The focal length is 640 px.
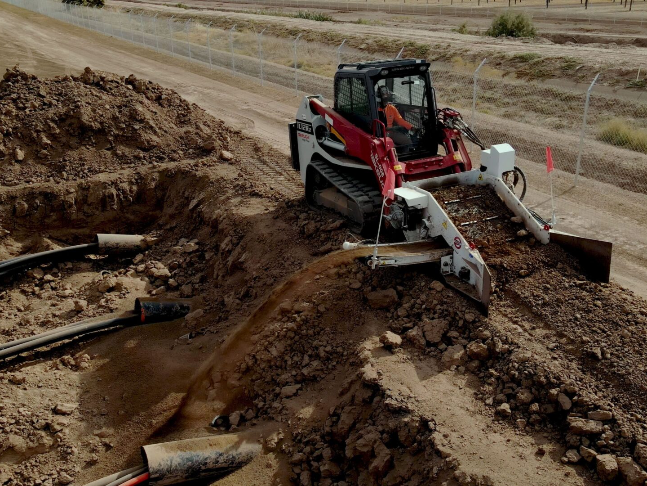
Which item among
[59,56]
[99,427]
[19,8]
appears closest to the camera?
[99,427]

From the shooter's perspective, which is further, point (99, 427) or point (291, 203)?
point (291, 203)

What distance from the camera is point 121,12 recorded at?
4061 centimetres

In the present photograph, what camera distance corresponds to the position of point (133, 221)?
13388mm

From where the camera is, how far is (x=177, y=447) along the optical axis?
707 cm

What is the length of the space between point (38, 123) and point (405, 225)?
9.41 m

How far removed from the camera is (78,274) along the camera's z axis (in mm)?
11838

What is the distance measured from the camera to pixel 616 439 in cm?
571

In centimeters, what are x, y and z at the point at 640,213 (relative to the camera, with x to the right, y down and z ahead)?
(593, -54, 1172)

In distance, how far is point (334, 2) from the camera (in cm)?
6335

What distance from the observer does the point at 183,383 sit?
8.55 metres

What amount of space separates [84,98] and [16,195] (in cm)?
295

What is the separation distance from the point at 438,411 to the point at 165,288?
20.3 ft

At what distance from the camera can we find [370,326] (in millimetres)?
7850

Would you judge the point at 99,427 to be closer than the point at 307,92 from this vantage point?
Yes

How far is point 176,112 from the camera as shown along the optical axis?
1589 centimetres

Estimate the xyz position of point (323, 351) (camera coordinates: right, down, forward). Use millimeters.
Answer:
(0, 1308, 7737)

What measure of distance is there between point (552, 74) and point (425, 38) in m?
11.8

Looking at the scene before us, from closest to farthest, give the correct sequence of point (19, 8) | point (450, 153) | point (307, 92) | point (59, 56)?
point (450, 153) < point (307, 92) < point (59, 56) < point (19, 8)

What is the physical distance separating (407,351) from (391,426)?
45.5 inches

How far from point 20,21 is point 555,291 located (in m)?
44.1

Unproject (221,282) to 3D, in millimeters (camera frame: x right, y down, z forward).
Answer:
(-1688, 658, 10647)

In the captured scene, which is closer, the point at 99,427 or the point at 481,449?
the point at 481,449
